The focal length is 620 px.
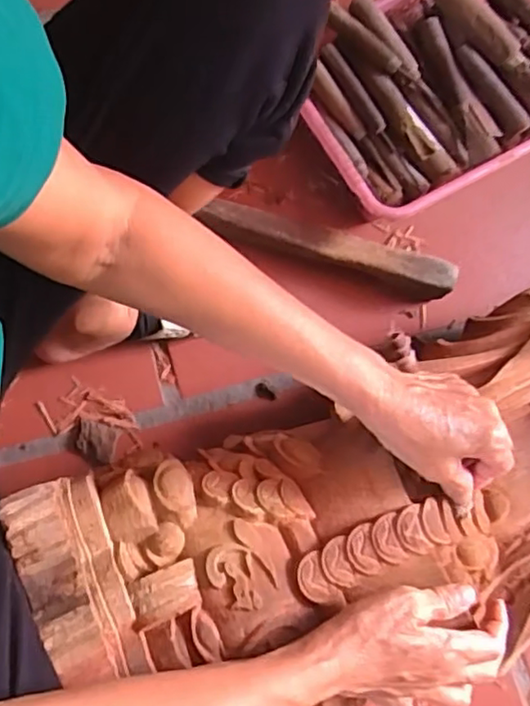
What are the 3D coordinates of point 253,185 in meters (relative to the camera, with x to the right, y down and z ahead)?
(-0.015, -0.198, 0.720)

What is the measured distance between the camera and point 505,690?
0.67 m

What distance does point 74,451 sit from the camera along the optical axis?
648 millimetres

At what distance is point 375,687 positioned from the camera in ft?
1.41

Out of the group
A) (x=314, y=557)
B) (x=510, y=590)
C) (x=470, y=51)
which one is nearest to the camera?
(x=314, y=557)

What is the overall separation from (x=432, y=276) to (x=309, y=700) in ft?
1.44

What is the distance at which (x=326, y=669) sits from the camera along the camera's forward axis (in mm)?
406

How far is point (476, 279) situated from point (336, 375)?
39.7 centimetres

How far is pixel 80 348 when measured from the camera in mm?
611

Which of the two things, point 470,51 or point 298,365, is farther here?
point 470,51

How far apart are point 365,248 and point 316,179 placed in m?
0.11

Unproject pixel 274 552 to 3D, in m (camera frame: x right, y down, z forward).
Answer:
(0.005, 0.147, 0.475)

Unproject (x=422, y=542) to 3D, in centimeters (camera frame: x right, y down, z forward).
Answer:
(11.1, 13.6, 48.0)

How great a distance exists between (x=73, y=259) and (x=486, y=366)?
0.38 meters

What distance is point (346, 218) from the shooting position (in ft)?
2.42

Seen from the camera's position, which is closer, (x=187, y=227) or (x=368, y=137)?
(x=187, y=227)

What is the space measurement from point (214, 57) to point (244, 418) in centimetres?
41.9

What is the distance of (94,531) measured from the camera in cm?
44.9

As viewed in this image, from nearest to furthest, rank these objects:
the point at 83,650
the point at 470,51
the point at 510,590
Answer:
the point at 83,650, the point at 510,590, the point at 470,51

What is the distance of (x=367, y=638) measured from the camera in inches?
16.63

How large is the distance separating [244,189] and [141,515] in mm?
410

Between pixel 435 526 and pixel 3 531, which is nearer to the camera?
pixel 3 531

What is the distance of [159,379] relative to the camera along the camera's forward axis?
0.68 meters
